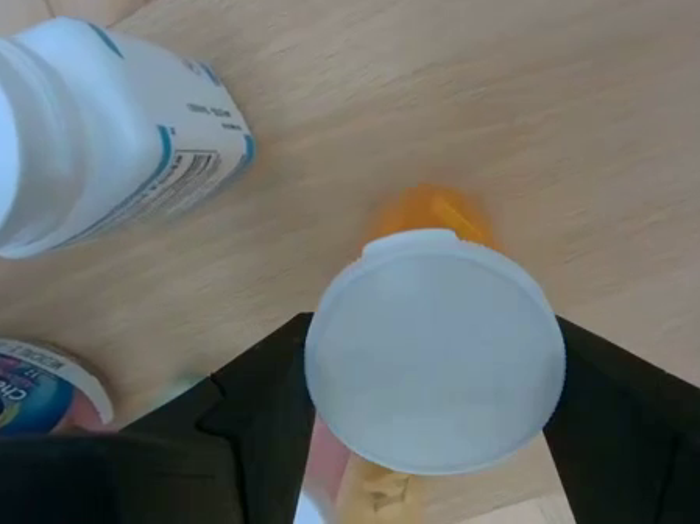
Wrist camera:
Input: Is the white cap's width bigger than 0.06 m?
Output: Nope.
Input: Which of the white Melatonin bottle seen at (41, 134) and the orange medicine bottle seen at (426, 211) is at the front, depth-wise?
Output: white Melatonin bottle
